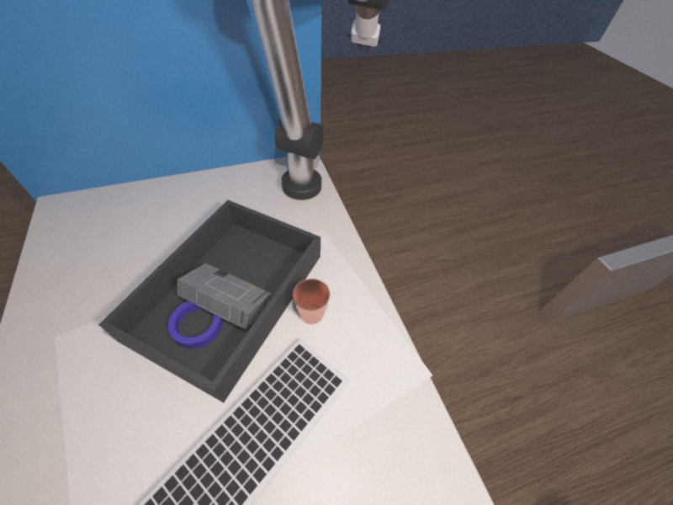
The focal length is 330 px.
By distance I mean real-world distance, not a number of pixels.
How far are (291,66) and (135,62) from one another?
390 mm

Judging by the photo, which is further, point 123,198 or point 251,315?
point 123,198

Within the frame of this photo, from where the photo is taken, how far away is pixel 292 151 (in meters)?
0.842

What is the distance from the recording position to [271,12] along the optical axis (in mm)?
542

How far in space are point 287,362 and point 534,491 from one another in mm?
1211

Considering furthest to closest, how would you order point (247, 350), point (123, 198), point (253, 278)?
point (123, 198) → point (253, 278) → point (247, 350)

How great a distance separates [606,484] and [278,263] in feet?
4.908

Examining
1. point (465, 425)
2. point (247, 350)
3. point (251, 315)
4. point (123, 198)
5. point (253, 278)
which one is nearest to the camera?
point (247, 350)

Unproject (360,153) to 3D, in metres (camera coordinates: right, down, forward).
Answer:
(0.178, -0.733, 2.480)

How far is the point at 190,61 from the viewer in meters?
0.787

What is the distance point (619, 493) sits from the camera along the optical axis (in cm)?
123.6

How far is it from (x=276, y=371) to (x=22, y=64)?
2.683 ft

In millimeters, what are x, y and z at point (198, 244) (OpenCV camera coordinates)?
(-319, -18, 770)

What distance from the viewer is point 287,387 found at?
0.615 m

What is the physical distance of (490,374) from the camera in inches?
58.69

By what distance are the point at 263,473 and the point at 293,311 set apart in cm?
29.7

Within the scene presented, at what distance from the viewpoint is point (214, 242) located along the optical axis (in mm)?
825

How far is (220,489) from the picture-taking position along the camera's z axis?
1.685 ft

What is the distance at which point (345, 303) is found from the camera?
746mm

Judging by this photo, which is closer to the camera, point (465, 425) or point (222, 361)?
point (222, 361)

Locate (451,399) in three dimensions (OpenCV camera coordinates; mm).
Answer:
(487, 623, 1418)

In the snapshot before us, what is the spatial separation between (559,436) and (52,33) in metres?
2.004
